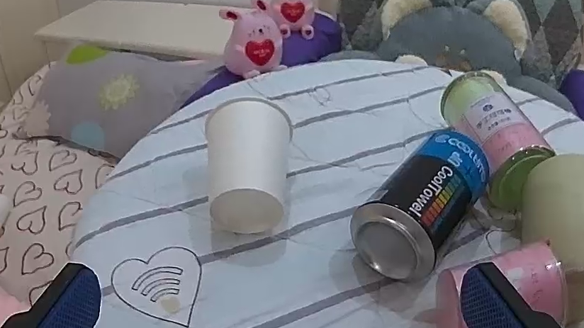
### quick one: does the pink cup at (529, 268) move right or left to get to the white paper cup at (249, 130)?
left

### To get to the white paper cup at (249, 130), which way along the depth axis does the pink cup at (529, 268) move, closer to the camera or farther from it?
farther

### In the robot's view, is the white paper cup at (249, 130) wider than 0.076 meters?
no

